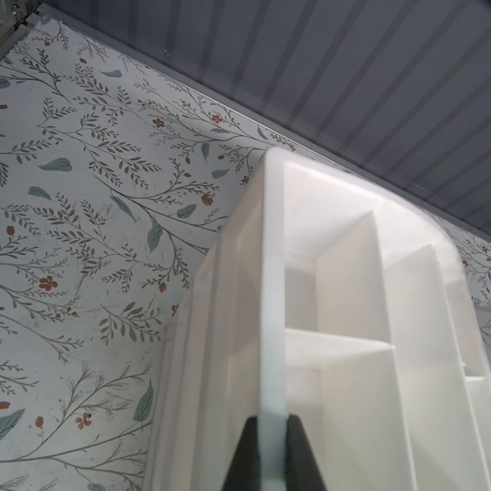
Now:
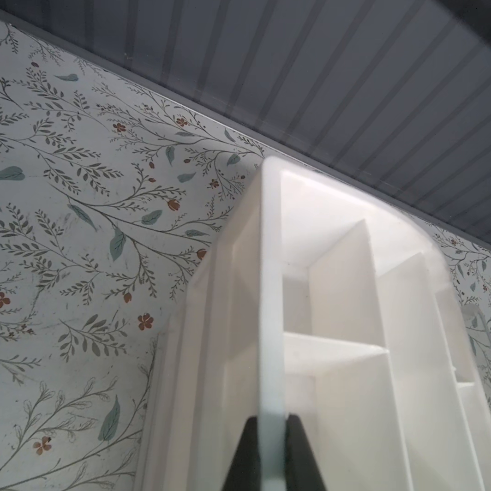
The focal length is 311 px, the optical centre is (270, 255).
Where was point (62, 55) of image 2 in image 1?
[108, 51]
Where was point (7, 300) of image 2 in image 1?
[54, 284]
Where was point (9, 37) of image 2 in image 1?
[61, 34]
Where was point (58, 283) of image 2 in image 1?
[100, 270]
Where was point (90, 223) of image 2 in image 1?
[129, 214]
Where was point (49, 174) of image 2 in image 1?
[94, 166]
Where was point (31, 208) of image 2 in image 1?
[77, 198]
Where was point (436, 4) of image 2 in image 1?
[482, 4]
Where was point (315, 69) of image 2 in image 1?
[352, 69]
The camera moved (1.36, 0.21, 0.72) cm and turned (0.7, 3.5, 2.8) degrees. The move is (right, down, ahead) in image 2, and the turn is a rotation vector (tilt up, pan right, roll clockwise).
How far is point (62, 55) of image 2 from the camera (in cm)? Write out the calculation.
Match in image 1: (108, 51)
Lens distortion: small, but non-square pixels can throw off triangulation
Depth ≈ 43.7 cm
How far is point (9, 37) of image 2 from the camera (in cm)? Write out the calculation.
Match in image 1: (61, 34)
Lens distortion: small, but non-square pixels can throw off triangulation
Depth ≈ 41.1 cm
